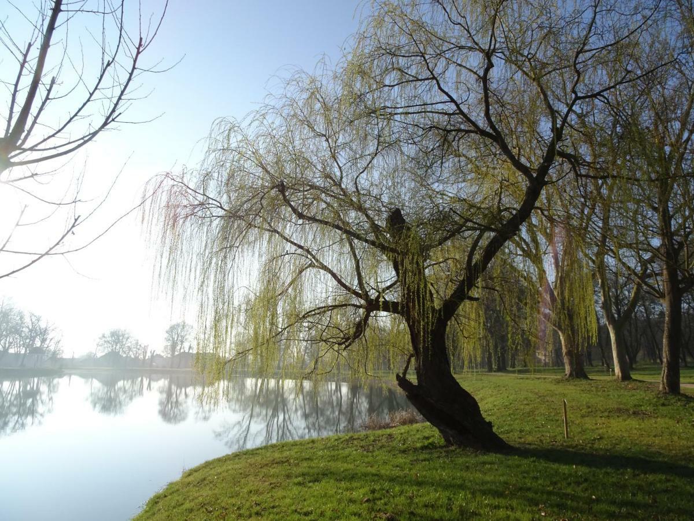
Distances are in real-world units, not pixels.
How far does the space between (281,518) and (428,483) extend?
1.69 m

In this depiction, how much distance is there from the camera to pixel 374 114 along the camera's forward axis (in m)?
4.99

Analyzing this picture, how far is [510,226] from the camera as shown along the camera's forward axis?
4777 mm

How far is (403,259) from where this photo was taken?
15.0ft

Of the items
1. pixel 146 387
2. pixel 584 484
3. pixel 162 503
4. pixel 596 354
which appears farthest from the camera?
pixel 596 354

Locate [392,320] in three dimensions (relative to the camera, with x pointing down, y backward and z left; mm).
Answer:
(877, -6113, -659)

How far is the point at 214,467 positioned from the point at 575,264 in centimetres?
770

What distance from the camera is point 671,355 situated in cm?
1141

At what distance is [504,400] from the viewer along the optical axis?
13.5 m

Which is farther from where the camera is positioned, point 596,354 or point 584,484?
point 596,354

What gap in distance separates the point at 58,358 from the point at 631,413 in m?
80.2

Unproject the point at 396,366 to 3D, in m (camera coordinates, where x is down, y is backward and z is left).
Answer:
(1.72, -6.88, -0.81)

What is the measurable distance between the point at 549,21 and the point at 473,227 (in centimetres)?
235

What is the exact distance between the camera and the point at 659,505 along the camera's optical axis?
13.2ft

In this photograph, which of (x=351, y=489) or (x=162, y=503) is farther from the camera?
(x=162, y=503)

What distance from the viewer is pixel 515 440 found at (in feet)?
24.0

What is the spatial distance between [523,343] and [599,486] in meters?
2.02

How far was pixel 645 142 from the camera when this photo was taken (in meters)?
4.01

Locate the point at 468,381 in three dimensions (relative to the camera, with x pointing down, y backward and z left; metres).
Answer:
(6.34, -22.14, -6.37)

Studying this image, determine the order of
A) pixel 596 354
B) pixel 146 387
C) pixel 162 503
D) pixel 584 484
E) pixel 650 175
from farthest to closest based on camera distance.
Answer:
pixel 596 354 → pixel 146 387 → pixel 162 503 → pixel 584 484 → pixel 650 175

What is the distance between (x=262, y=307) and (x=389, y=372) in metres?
3.64

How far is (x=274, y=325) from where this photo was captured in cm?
458

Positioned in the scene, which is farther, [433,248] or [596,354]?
[596,354]
